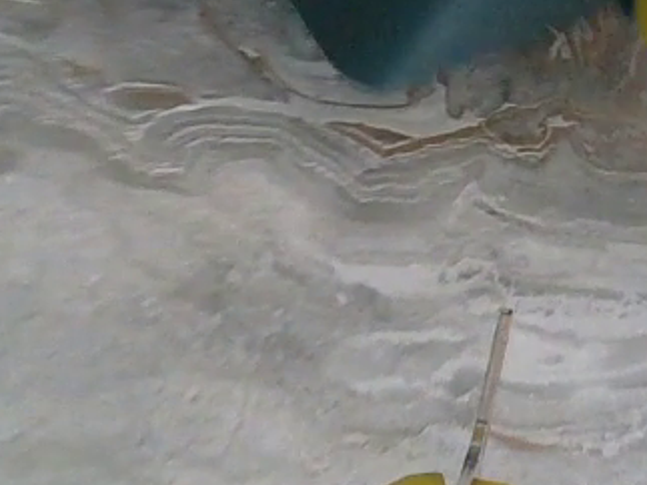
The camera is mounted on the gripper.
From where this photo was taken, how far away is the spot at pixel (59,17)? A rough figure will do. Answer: 16 cm.
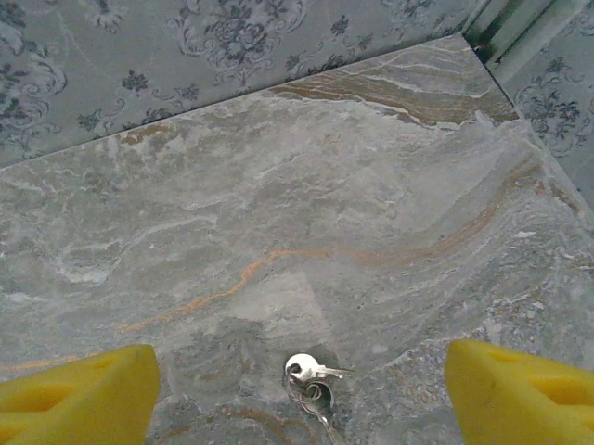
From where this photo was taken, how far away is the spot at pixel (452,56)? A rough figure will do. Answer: 23 cm.
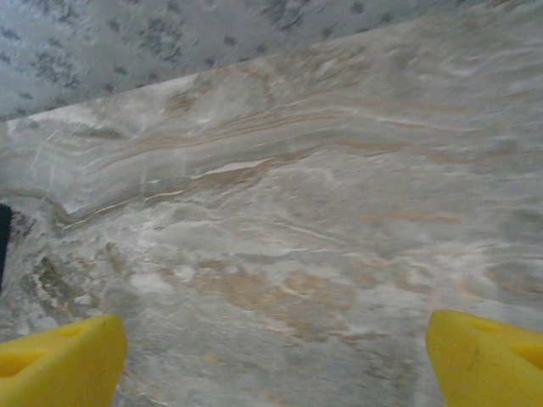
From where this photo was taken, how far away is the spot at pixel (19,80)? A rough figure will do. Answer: 33 cm.
